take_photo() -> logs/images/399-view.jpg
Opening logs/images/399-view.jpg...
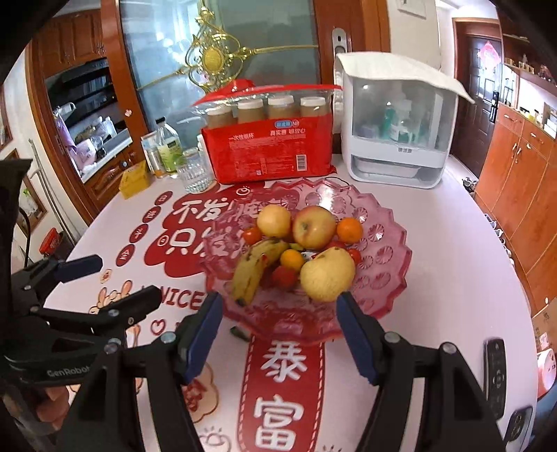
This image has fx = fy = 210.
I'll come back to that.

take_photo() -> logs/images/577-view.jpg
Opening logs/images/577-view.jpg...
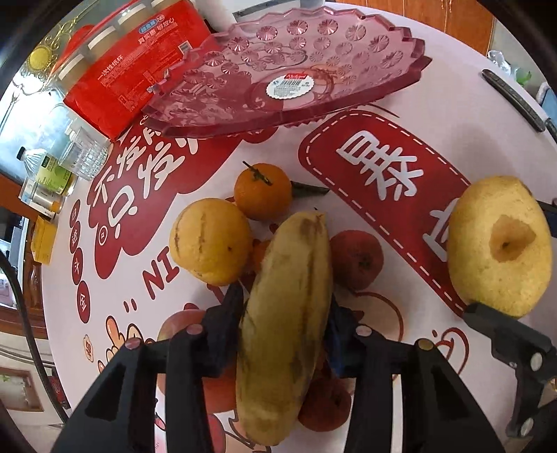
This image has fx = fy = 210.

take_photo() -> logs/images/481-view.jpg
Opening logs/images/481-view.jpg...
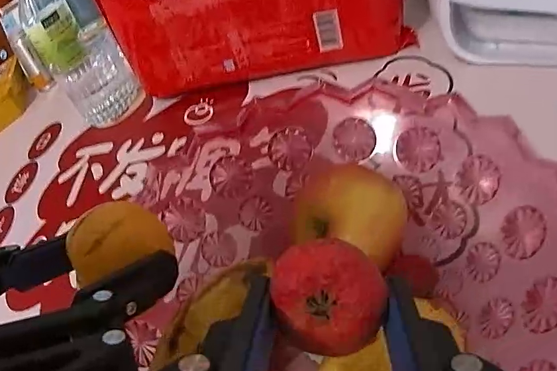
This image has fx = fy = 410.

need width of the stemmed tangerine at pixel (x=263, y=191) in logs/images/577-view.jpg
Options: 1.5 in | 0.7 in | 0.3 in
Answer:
1.5 in
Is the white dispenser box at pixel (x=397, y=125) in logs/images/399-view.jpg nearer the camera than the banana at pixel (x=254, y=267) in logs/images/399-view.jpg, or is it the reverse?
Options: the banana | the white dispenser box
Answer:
the banana
